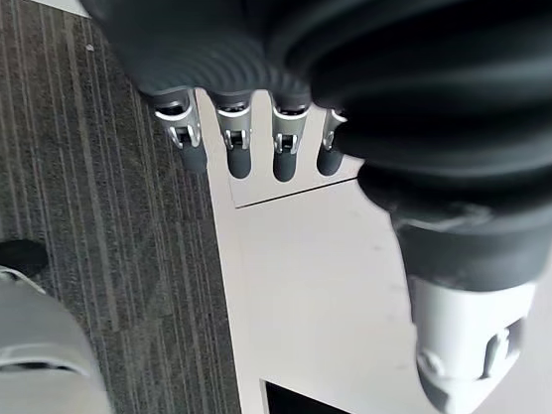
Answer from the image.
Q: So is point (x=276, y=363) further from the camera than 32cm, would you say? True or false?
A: true
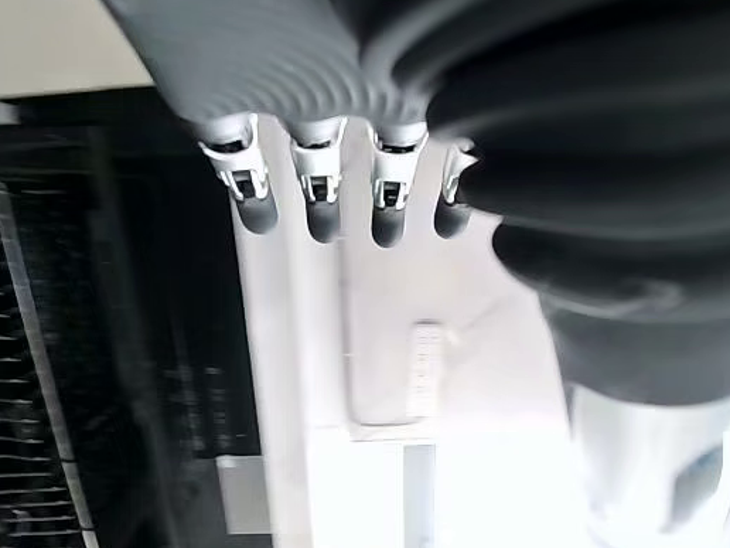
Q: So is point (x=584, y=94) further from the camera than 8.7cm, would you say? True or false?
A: false
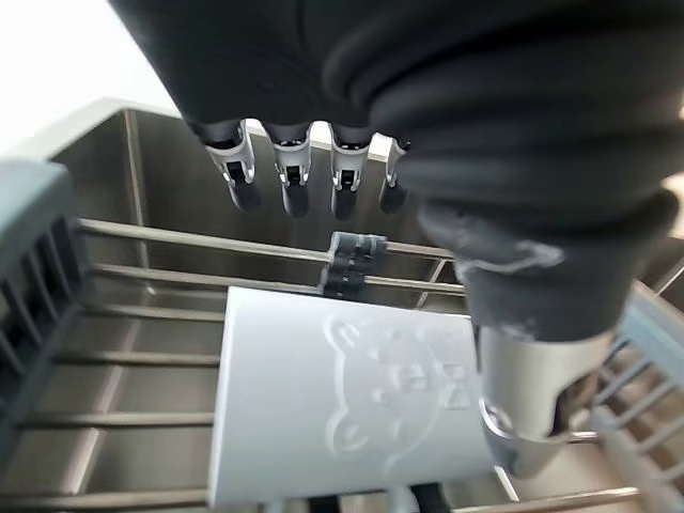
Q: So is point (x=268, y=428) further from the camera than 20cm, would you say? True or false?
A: false
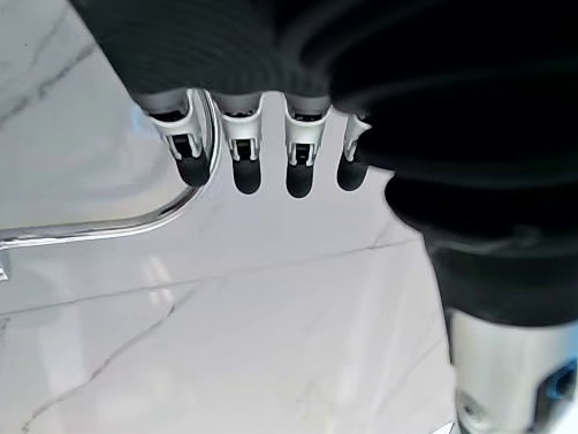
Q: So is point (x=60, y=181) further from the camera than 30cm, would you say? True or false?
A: true
